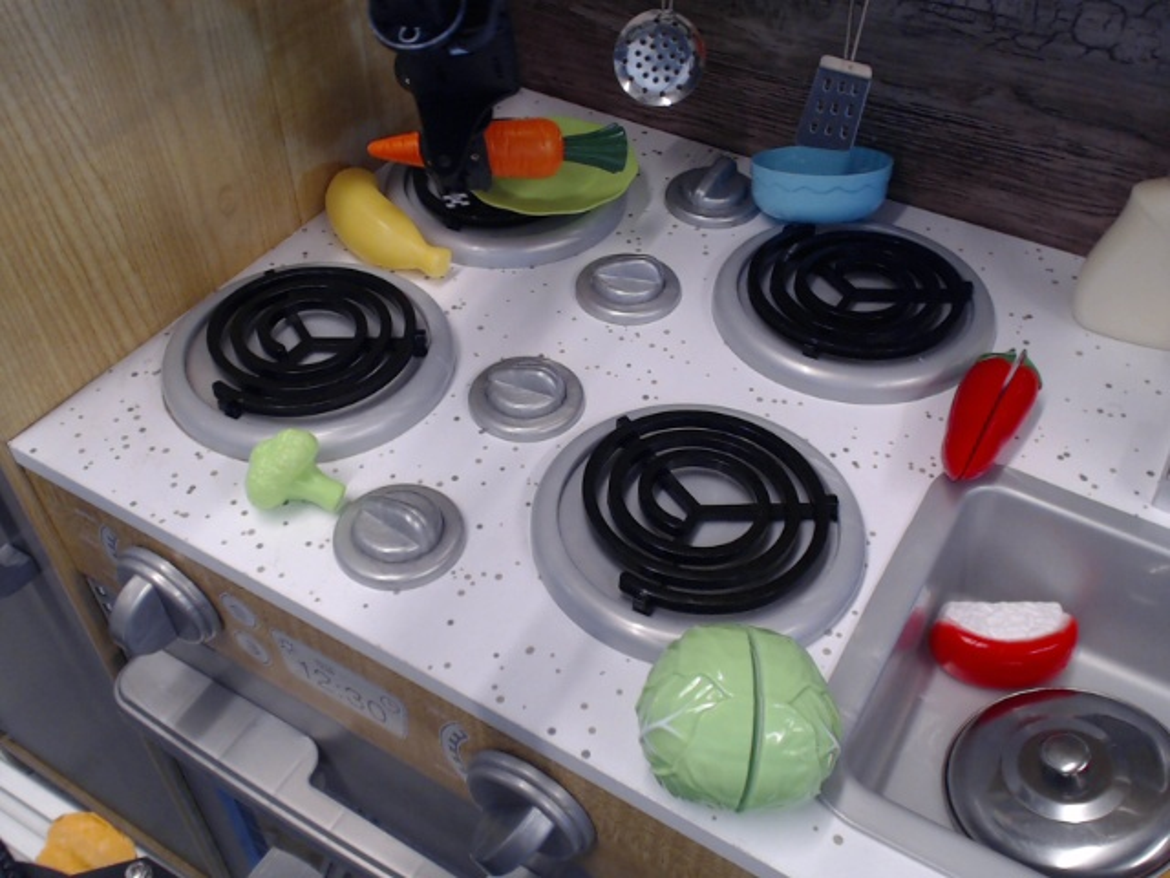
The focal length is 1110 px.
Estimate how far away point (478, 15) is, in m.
0.45
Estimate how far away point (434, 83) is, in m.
0.48
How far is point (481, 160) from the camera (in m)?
0.51
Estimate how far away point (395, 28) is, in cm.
45.0
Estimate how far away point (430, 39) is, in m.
0.45
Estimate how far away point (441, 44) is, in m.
0.45
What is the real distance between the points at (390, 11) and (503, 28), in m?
0.05
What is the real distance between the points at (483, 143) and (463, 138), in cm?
2.5
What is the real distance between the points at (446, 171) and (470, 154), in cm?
2.4
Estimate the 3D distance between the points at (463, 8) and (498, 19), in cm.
1.5
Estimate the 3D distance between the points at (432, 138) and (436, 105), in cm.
1.7
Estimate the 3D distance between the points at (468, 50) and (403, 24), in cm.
2.9
